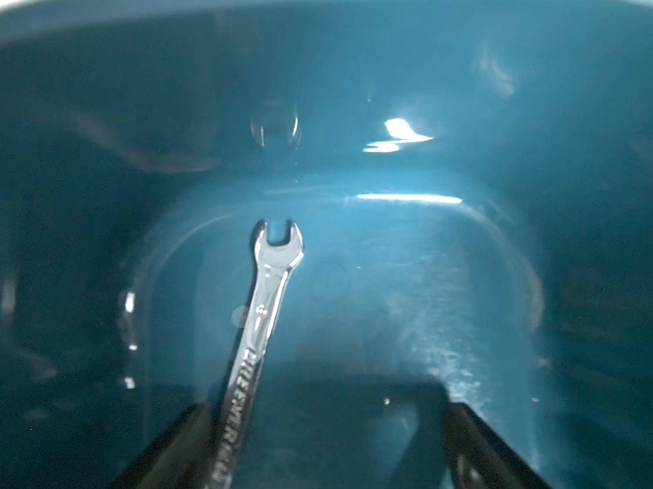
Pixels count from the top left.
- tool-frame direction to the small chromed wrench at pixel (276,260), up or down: up
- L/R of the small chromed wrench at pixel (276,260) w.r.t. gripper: left
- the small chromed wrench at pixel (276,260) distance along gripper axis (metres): 0.023
